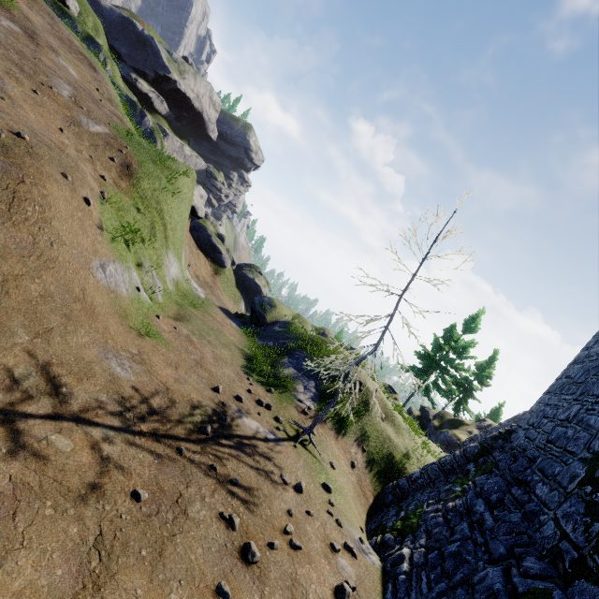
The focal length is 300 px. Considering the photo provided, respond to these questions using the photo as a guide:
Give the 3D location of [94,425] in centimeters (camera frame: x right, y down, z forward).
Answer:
(-333, 204, 485)

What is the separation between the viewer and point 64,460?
3.99 meters

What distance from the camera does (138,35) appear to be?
49.2 metres

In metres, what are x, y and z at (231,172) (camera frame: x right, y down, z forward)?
(-17.98, -33.61, 79.38)

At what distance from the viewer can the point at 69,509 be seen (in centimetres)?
352

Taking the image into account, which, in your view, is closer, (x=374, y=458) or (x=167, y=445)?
(x=167, y=445)

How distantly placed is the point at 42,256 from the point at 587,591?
1071 centimetres

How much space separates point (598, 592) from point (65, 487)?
6135mm

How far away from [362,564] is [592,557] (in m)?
4.13

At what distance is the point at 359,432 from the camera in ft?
43.4

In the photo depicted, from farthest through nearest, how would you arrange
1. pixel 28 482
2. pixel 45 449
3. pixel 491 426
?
pixel 491 426
pixel 45 449
pixel 28 482

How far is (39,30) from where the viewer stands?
18.7m

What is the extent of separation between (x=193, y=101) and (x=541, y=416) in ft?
233

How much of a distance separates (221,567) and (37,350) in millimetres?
4716

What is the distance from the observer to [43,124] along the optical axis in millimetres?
11094

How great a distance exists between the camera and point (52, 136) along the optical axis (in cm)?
1101

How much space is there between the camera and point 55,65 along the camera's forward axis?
16.5 m

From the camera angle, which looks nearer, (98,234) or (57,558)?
(57,558)

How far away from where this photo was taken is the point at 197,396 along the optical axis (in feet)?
26.2

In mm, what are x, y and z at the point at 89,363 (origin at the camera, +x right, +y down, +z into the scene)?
(-4294, 1310, 6121)

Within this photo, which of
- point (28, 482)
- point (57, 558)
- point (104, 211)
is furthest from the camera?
point (104, 211)

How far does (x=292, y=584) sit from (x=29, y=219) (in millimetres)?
9162

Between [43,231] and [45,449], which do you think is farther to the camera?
[43,231]
